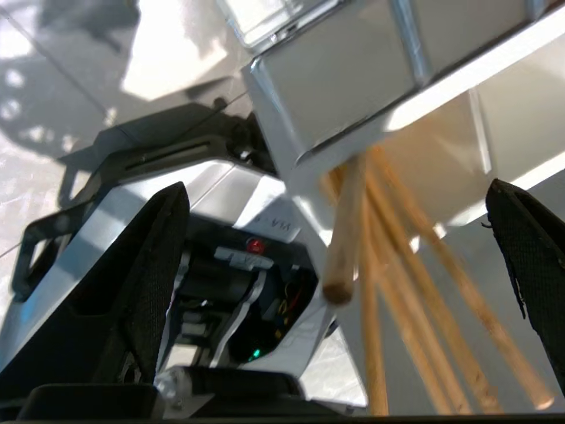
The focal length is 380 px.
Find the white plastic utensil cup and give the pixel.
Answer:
(551, 111)

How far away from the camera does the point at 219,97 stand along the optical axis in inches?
28.49

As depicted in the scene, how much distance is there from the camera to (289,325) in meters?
0.775

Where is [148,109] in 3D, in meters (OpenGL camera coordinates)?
(-0.243, 0.187, -0.718)

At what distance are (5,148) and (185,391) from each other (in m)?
0.570

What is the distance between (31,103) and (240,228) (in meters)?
0.430

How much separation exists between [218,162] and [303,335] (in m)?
0.439

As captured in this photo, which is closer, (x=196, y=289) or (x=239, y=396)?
(x=239, y=396)

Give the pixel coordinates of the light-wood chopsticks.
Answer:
(345, 236)

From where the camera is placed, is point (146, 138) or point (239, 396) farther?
point (146, 138)

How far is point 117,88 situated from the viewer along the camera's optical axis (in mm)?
687

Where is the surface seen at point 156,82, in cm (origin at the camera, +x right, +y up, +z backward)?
(-22.1, 22.9, -69.1)

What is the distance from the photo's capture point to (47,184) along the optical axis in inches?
30.59

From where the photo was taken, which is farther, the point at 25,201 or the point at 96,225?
the point at 25,201

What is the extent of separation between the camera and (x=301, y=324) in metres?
0.772

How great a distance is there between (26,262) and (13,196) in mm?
259

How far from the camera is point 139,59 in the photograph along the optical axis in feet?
2.185

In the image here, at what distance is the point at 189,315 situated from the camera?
774 millimetres

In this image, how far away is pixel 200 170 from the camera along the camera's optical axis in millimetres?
527
